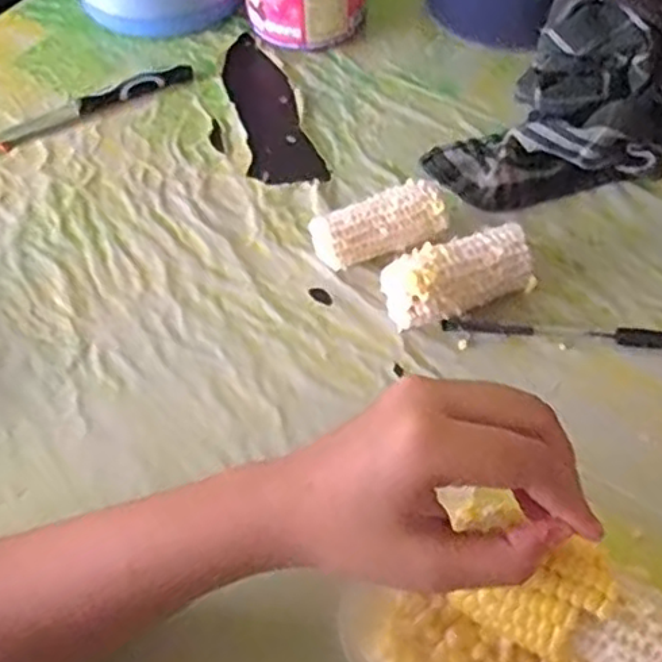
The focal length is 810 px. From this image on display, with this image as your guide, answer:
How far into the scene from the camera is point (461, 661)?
13.32 inches

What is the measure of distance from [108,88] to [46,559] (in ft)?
1.256

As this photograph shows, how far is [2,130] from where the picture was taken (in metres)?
0.580

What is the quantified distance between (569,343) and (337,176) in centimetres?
19.4

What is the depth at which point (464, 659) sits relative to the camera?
33.8 centimetres

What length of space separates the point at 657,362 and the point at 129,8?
0.464 metres

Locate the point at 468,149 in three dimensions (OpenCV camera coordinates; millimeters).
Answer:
(93, -124, 537)

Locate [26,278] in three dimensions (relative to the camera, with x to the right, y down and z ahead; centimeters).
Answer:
(-18.9, -3.3, 50.7)

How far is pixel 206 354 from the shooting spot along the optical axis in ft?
1.527

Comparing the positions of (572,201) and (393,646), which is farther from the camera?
(572,201)

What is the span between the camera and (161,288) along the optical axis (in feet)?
1.634

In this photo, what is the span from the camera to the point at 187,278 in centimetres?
50.1

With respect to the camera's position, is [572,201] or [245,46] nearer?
[572,201]

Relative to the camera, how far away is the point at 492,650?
13.38 inches

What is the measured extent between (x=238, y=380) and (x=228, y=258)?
8.9 cm

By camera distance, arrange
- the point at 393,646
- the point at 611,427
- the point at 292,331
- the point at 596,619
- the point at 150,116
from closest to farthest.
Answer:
the point at 596,619 < the point at 393,646 < the point at 611,427 < the point at 292,331 < the point at 150,116

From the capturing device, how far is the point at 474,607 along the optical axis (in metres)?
0.322

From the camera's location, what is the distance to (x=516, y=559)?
11.27 inches

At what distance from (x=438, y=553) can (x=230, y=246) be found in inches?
11.06

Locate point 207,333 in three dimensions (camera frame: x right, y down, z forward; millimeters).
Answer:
(-72, 1, 476)

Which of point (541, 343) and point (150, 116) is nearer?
point (541, 343)

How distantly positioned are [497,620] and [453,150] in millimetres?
324

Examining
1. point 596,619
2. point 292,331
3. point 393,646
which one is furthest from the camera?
point 292,331
